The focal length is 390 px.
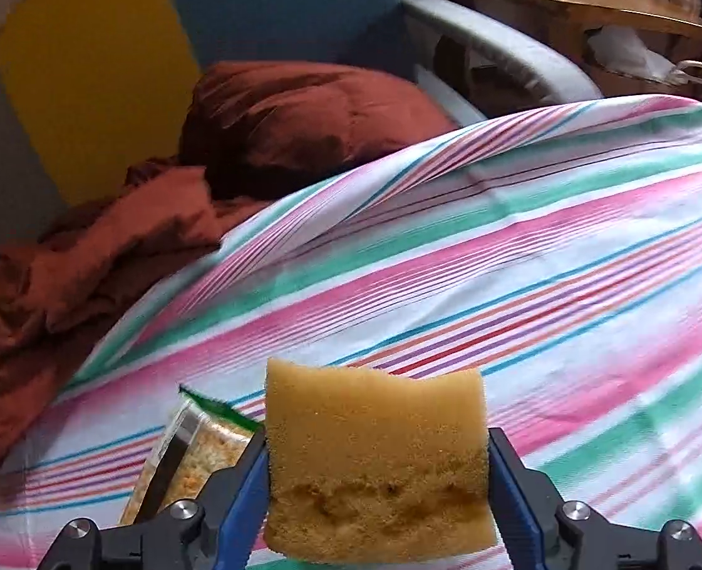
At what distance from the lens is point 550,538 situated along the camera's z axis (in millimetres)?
59

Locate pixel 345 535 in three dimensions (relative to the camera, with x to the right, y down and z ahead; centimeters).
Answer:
(-0.3, 7.1, 9.3)

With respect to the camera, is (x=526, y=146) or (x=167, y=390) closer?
(x=167, y=390)

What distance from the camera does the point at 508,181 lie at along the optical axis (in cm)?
21.8

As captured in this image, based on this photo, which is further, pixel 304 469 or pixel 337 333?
pixel 337 333

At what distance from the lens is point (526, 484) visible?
0.077 meters

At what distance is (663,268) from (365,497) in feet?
0.644

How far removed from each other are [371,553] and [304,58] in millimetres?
711

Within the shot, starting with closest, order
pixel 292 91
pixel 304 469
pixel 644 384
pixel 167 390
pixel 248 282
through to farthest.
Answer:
pixel 304 469
pixel 644 384
pixel 167 390
pixel 248 282
pixel 292 91

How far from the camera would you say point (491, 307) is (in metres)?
0.174

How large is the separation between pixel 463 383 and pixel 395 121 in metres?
0.317

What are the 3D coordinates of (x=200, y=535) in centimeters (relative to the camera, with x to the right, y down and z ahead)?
(-3.4, 5.3, 6.6)

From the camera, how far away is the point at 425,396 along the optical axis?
10.2 cm

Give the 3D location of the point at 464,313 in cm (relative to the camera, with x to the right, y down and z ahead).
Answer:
(5.3, 1.3, 17.5)

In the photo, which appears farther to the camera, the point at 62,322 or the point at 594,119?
the point at 594,119

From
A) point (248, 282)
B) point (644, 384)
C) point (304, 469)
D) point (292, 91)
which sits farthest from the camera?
point (292, 91)

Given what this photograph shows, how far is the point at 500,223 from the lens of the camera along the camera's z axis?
20.0cm

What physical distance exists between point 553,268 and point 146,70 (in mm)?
707

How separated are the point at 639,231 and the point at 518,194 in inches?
3.08

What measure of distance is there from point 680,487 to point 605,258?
0.124 metres

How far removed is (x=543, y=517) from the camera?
2.53 inches

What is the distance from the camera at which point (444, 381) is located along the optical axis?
10.4 cm

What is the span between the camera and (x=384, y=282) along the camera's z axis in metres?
0.194
